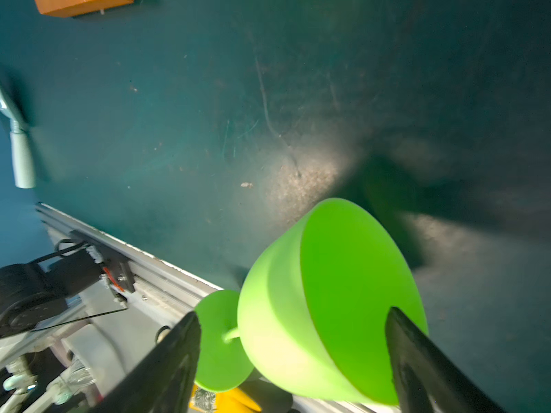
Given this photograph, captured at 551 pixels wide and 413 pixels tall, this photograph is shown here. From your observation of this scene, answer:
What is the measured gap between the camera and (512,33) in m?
0.079

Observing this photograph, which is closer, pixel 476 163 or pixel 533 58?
pixel 533 58

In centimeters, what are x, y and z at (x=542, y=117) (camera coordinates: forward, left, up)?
(8.4, -10.7, 3.3)

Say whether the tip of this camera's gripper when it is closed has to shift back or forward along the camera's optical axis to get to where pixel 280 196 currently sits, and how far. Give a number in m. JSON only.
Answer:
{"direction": "forward", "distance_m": 0.075}

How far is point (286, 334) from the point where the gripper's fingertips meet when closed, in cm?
1.0

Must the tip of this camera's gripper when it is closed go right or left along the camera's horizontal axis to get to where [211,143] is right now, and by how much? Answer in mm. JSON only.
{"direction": "left", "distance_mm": 56}

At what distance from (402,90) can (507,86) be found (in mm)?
39

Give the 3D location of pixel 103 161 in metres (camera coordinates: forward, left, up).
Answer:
(0.308, 0.221, 0.055)

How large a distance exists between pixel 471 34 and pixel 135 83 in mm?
245

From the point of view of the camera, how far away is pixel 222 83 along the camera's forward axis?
0.523 feet

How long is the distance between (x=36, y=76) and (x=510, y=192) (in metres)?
0.501

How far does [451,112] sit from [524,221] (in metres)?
0.058

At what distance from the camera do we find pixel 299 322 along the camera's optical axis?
9.9cm

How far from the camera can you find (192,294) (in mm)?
320

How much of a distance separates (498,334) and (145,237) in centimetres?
36.2

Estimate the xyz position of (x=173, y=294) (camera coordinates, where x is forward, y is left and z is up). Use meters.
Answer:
(0.355, 0.147, -0.118)

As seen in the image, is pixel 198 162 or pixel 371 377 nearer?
pixel 371 377

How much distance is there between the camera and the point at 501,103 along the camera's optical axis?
0.292 feet

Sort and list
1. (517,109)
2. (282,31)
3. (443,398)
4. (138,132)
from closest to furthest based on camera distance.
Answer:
(443,398)
(517,109)
(282,31)
(138,132)

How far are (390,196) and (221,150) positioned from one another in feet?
0.419

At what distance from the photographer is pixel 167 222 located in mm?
279

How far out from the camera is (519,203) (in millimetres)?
100

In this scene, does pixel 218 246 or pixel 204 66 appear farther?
pixel 218 246

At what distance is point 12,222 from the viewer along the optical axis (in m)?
0.592

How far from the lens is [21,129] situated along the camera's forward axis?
42.0 centimetres

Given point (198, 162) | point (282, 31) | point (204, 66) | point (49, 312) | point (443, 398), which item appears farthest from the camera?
point (49, 312)

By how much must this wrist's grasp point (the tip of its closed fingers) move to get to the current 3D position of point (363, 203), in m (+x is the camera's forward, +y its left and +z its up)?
(0.042, -0.050, 0.045)
